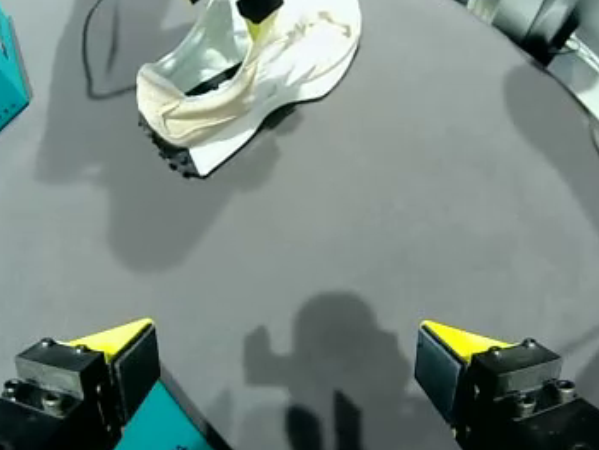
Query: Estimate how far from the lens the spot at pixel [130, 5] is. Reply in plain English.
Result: Measured from the camera, the spot at pixel [130, 5] is 0.458 m away.
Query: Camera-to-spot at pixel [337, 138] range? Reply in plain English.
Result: Looking through the camera, the spot at pixel [337, 138] is about 0.365 m away.
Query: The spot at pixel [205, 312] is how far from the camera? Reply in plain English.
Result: The spot at pixel [205, 312] has a depth from the camera of 0.309 m.
